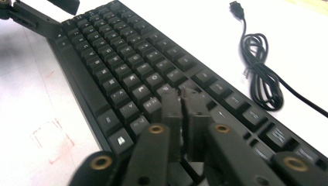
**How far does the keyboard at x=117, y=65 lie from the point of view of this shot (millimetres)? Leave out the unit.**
187

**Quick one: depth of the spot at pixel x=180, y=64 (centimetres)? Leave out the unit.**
18.0

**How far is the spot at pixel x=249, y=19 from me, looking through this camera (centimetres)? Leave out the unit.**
26.2

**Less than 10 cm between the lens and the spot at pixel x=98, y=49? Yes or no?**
no

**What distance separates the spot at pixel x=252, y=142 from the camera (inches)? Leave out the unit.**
5.0

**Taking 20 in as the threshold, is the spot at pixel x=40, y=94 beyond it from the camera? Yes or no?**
no

